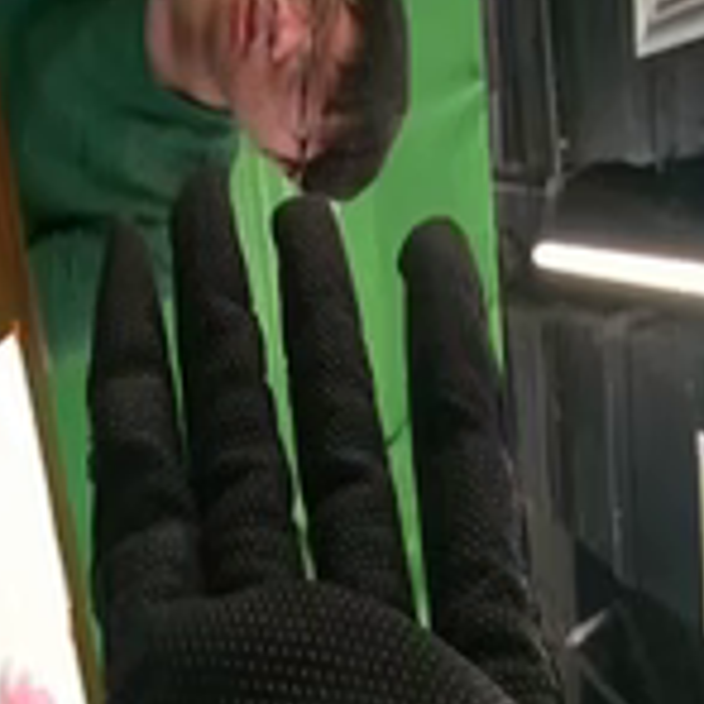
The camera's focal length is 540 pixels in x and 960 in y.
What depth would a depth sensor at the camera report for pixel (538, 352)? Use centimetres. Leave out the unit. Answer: 255
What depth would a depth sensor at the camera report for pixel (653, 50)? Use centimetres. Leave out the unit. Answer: 197
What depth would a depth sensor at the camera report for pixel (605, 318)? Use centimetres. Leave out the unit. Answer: 222
